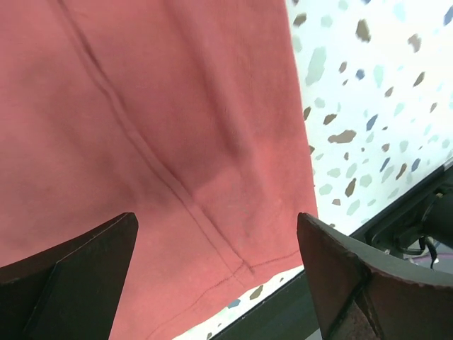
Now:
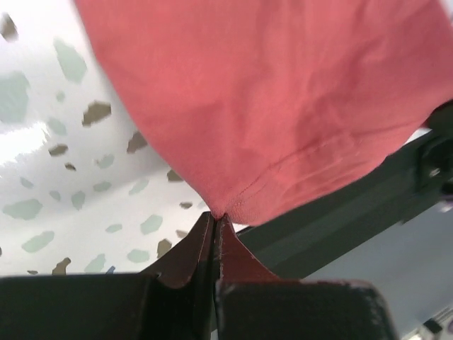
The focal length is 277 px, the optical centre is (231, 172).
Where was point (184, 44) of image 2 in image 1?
hidden
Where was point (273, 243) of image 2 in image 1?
out of view
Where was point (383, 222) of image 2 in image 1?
hidden
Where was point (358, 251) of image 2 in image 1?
hidden
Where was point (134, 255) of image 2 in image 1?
out of view
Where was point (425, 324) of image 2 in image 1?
out of view
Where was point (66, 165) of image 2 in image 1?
out of view
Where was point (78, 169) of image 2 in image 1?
out of view
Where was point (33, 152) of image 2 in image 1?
out of view
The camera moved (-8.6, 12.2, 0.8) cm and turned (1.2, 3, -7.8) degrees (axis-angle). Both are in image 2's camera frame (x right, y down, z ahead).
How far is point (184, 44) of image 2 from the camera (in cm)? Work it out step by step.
Match in image 1: hidden, so can't triangulate
Depth ≈ 16.4 cm
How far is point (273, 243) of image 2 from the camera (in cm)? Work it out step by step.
Match in image 1: out of view, so can't triangulate
Depth ≈ 27.7 cm
